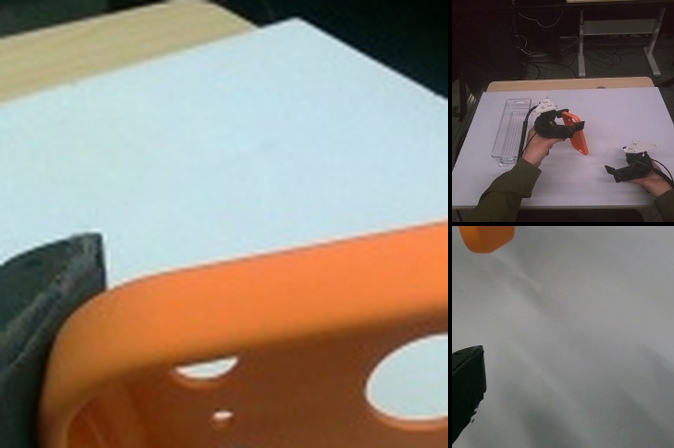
Work out how far point (x=107, y=167) is from the camera's viewpoint. A rough figure will do.
Answer:
38 cm or so.
Is point (x=164, y=396) farther from the camera than point (x=365, y=216)? True or false?
Answer:
false
Can you estimate how far point (x=107, y=167) is from point (x=37, y=128)? A rough figure will do.
Answer:
~5 cm
Camera-to-point (x=294, y=425) range? A rough figure will do.
Answer:
Estimated at 9 cm.
Is it more than 20 cm from the camera to point (x=389, y=185)? True or false?
Answer:
true
Which has the larger distance to the camera, point (x=40, y=37) or point (x=37, y=128)?
Answer:
It would be point (x=40, y=37).
How far is it from point (x=365, y=216) over to point (x=294, y=425)? A rough figure will do.
Answer:
Around 30 cm, point to point.
What's the straight distance from point (x=389, y=185) over to point (x=40, y=37)? A rough figure will do.
Answer:
Best guess: 26 cm.
